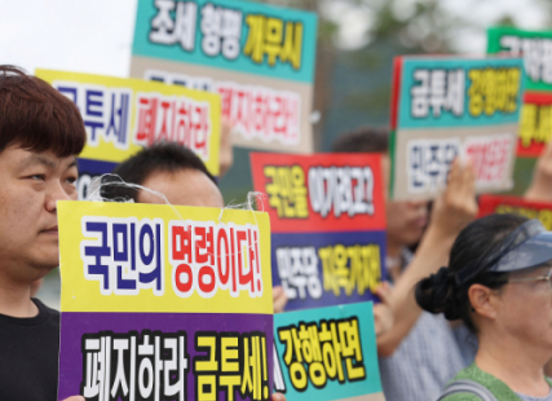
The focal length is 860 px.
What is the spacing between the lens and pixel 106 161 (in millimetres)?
3177

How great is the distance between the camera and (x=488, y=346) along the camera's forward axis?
2546 millimetres

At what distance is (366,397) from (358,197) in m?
0.82

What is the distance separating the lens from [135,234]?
188 centimetres

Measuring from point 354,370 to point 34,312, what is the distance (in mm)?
1150

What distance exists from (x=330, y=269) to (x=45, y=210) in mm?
1412

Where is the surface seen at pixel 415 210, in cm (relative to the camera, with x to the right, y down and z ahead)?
(62, 4, 385)

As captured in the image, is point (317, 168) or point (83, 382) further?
point (317, 168)

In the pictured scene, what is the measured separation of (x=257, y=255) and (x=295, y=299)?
985 mm

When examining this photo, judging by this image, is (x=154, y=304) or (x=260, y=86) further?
(x=260, y=86)

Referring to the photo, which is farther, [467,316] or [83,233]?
[467,316]

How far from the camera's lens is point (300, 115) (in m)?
3.92

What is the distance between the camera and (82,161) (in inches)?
124

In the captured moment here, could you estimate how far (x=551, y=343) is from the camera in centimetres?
249

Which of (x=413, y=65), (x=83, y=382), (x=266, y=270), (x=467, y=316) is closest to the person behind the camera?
(x=83, y=382)

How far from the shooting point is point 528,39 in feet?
14.9

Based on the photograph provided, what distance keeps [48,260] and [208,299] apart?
36 cm

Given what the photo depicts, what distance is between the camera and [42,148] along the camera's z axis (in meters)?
1.93

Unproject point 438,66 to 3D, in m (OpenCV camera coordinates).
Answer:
(0.74, -0.61, 3.91)

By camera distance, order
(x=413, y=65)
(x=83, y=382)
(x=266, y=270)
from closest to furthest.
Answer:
1. (x=83, y=382)
2. (x=266, y=270)
3. (x=413, y=65)

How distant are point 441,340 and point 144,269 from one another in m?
1.80

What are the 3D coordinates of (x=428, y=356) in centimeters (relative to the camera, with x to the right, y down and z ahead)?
(58, 59, 325)

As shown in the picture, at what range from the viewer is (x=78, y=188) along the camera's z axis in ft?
10.4
